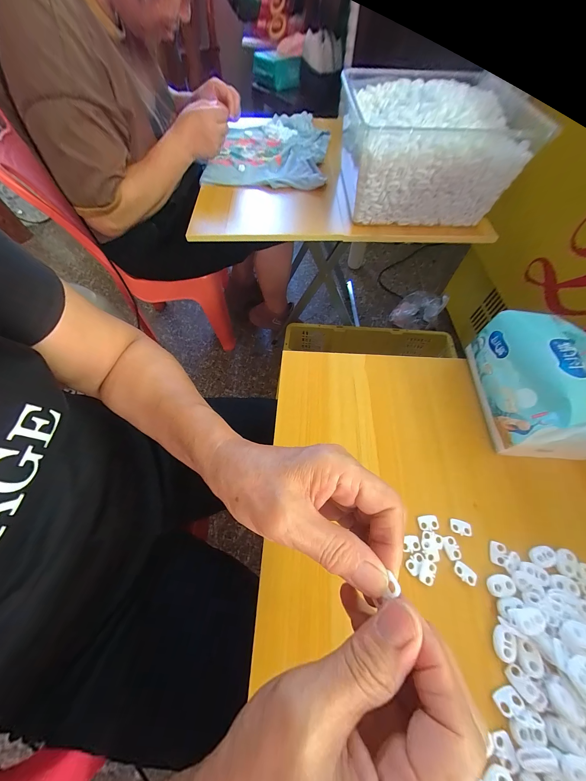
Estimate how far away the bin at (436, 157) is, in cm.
49.1
